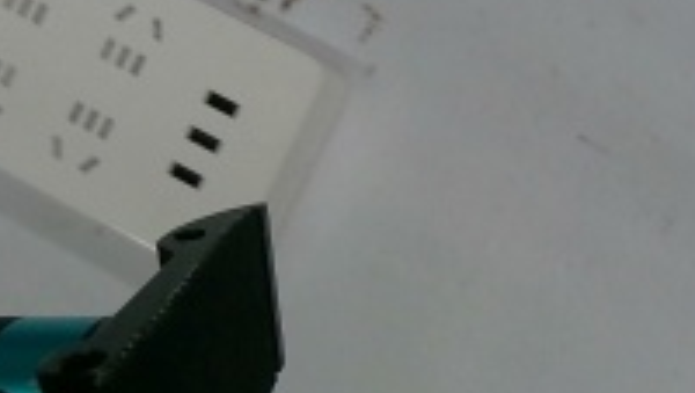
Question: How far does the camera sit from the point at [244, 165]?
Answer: Around 10.7 inches.

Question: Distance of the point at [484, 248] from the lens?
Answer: 10.9 inches, roughly.

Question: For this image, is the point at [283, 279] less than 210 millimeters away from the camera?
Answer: No.

